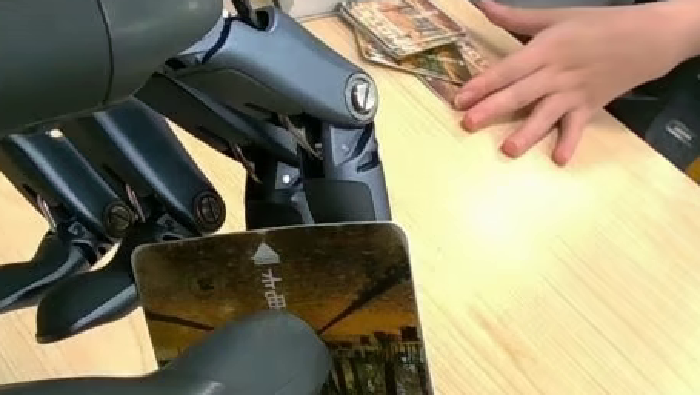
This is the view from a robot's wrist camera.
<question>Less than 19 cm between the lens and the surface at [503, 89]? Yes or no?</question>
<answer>no</answer>
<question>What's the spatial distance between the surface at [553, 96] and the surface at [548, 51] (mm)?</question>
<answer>29 mm</answer>
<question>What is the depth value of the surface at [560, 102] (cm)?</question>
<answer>45.5 cm</answer>
